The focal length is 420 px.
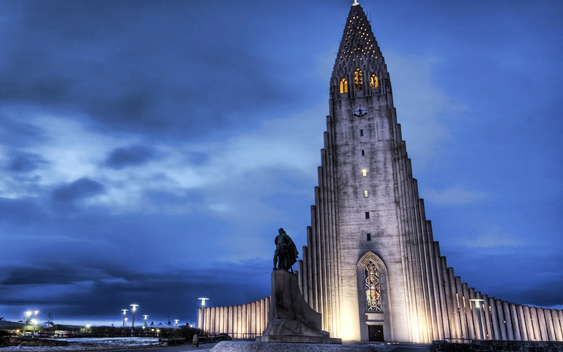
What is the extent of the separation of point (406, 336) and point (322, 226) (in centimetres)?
1161

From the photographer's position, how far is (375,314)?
35812mm

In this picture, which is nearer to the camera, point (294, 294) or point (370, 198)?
point (294, 294)

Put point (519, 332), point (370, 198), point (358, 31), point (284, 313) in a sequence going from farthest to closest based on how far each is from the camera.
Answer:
point (358, 31), point (370, 198), point (519, 332), point (284, 313)

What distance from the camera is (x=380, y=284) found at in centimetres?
3650

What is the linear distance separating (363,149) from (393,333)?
55.5ft

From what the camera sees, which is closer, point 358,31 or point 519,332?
point 519,332

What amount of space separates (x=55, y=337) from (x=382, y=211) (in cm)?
2890

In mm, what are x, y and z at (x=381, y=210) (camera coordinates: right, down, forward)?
(9189, 3152, 38375)

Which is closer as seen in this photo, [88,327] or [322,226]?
[322,226]

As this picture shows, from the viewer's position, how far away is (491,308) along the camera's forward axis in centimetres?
3369

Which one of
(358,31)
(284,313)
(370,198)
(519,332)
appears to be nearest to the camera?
(284,313)

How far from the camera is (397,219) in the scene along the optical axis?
3775cm

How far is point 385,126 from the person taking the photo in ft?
135

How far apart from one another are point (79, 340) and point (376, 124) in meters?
31.1

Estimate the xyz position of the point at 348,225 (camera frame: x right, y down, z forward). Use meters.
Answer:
(6.22, 4.56, 38.66)

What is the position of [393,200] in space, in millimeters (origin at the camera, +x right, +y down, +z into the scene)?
(10251, 2230, 38438)

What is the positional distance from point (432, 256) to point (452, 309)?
4.47 m

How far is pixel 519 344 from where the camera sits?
18578 millimetres

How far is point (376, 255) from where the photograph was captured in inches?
1455

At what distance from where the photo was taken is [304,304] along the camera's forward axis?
17.1 meters

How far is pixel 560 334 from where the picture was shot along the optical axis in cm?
3191

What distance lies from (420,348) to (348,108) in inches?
1012
